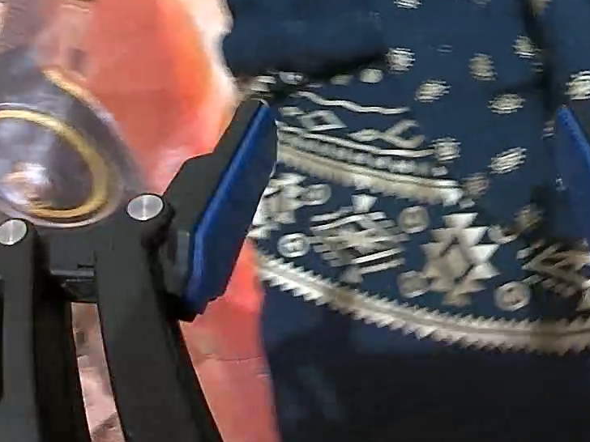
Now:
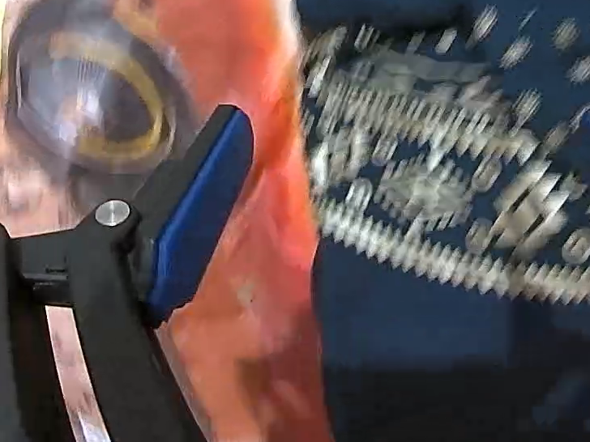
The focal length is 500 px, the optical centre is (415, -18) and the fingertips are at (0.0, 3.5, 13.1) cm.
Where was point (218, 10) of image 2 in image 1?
[150, 61]
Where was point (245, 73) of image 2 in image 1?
[179, 124]
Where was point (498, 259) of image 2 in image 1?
[432, 307]
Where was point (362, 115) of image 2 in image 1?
[290, 162]
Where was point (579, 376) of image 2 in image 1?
[523, 426]
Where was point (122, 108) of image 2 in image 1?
[65, 172]
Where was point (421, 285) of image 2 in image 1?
[360, 329]
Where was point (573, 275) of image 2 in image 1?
[508, 326]
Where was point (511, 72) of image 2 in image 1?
[434, 107]
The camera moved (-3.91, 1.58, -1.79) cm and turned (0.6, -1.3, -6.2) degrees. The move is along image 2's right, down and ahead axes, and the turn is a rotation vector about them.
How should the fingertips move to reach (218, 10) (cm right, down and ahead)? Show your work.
In image 1: (150, 61)
Lens distortion: too large to triangulate
Depth by eye: about 29.8 cm
Right of the camera: about -12.5 cm
Down from the camera: about 1.8 cm
Offset = (right, down, depth) - fingertips = (-12.5, 1.8, 29.8) - (0.0, 3.5, 13.1) = (-12.5, -1.7, 16.7) cm
Between the fingers? no
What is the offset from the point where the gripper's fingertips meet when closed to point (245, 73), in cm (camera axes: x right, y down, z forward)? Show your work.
In image 1: (179, 124)
Lens distortion: too large to triangulate
Depth by eye: about 29.0 cm
Right of the camera: about -10.4 cm
Down from the camera: about 5.6 cm
Offset = (right, down, depth) - fingertips = (-10.4, 5.6, 29.0) - (0.0, 3.5, 13.1) = (-10.4, 2.1, 15.9) cm
Between the fingers? no
